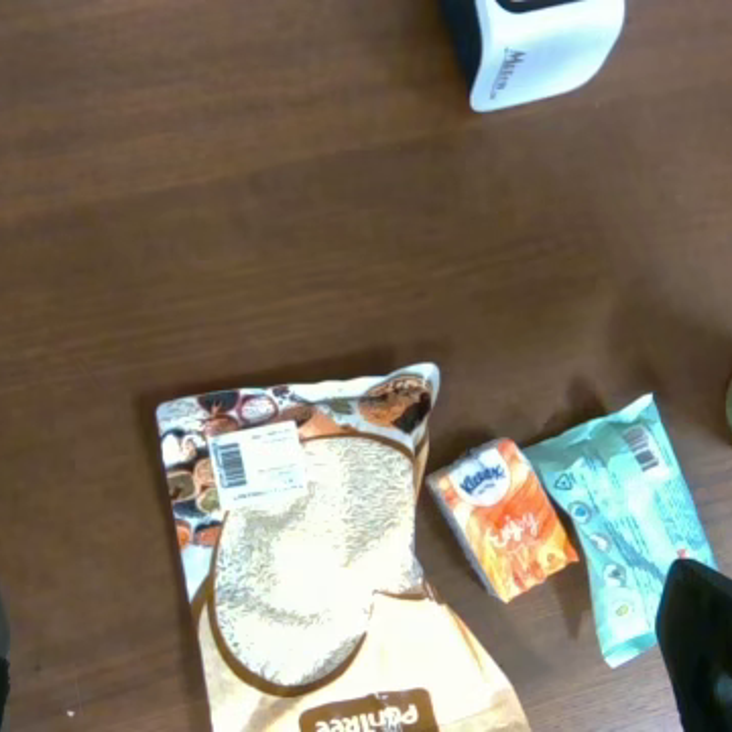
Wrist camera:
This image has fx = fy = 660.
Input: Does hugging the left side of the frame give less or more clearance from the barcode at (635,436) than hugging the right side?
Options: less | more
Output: more
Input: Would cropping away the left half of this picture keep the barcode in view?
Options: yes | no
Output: yes
